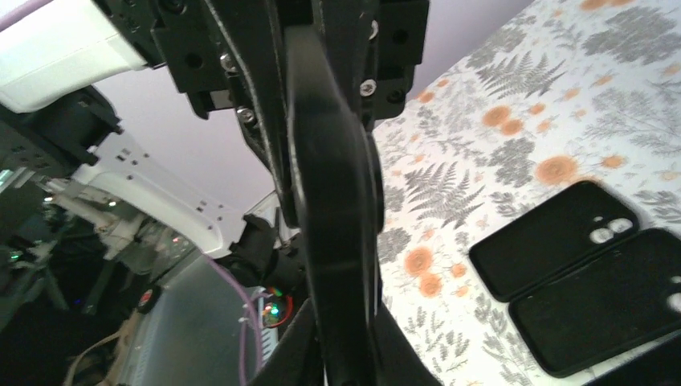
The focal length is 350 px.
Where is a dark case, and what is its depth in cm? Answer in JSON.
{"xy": [537, 247], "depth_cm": 35.6}
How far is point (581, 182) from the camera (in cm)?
36.4
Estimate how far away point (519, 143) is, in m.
0.458
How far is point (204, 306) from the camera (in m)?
0.723
